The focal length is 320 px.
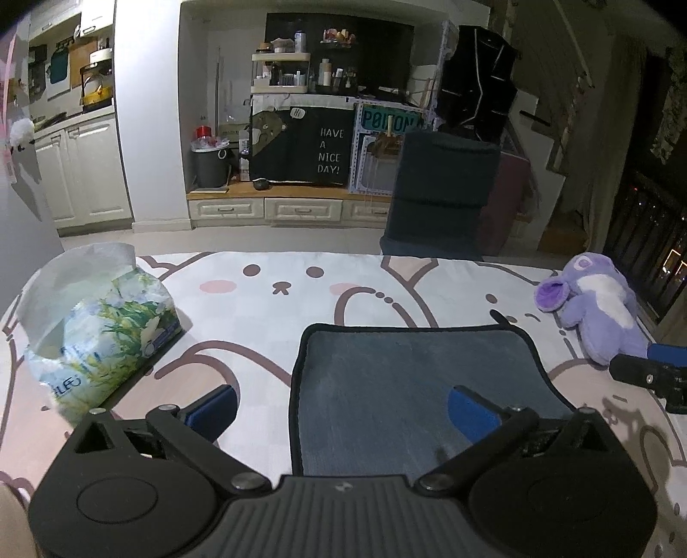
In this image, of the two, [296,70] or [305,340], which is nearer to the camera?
[305,340]

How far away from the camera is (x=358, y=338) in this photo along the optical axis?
0.349 metres

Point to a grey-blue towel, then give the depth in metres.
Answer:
[404, 378], 0.316 metres

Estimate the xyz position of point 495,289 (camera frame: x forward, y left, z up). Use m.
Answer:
(0.466, -0.241, 0.038)

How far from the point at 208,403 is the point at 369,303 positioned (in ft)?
1.014

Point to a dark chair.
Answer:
(438, 198)

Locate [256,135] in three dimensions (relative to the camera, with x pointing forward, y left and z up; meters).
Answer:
(1.664, 0.514, 1.065)

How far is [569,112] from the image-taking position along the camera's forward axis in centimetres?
146.3

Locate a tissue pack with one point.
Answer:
(95, 339)

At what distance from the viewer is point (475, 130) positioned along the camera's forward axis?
1574 mm

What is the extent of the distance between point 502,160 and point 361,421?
1833mm

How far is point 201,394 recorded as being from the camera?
28.6cm

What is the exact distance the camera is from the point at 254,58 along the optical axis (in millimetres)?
1324

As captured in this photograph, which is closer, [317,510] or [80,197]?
[317,510]

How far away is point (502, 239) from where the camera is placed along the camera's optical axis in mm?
1929

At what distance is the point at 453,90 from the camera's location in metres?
1.402

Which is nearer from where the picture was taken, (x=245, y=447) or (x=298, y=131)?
(x=245, y=447)

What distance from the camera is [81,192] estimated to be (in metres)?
1.586

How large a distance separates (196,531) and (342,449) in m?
0.216

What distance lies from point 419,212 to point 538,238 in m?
1.730
